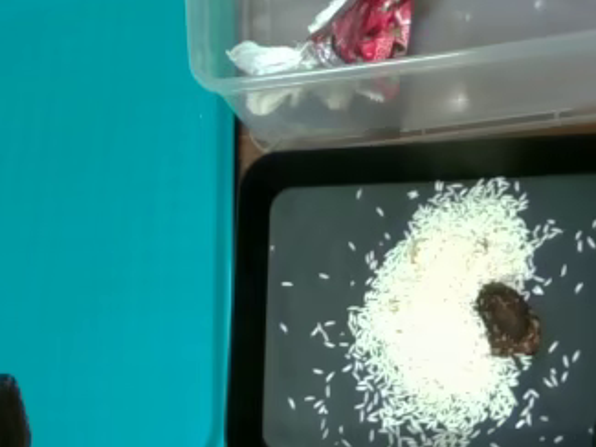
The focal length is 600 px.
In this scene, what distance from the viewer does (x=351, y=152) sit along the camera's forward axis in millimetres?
357

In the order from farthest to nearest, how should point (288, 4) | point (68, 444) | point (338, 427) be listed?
point (288, 4), point (68, 444), point (338, 427)

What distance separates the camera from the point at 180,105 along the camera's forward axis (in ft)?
1.434

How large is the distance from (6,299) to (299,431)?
0.734 feet

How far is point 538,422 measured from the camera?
329mm

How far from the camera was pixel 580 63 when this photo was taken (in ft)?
1.021

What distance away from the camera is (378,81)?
0.319 metres

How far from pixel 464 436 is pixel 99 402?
0.731 ft

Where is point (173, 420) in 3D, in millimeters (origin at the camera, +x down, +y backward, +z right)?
(120, -370, -76)

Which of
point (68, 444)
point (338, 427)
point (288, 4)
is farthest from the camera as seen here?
point (288, 4)

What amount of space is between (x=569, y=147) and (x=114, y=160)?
307 mm

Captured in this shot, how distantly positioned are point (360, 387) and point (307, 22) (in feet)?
0.852

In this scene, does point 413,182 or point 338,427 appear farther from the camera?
point 413,182

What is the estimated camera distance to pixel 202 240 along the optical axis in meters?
0.401

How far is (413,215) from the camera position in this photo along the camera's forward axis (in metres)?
0.377

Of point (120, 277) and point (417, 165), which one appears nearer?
point (417, 165)

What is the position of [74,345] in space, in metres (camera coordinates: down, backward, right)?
(0.080, -0.397, -0.147)

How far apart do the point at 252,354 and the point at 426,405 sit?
106mm

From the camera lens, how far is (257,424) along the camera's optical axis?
35.8cm

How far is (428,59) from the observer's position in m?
0.296

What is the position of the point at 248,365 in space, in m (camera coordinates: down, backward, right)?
(0.084, -0.360, -0.029)

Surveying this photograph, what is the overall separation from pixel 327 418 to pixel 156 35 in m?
0.310

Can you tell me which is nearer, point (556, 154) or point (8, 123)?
point (556, 154)
